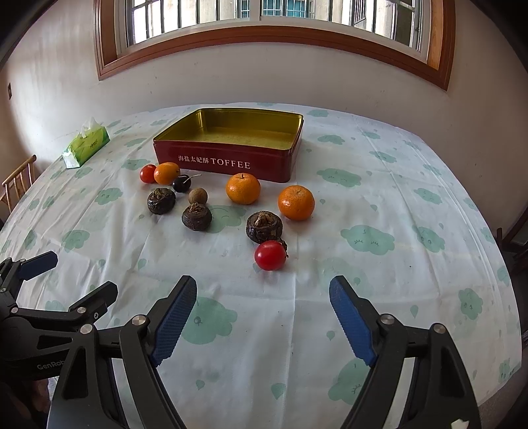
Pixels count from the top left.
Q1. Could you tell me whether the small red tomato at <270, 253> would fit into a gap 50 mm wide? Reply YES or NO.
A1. YES.

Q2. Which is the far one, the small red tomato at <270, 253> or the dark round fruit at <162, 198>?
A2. That would be the dark round fruit.

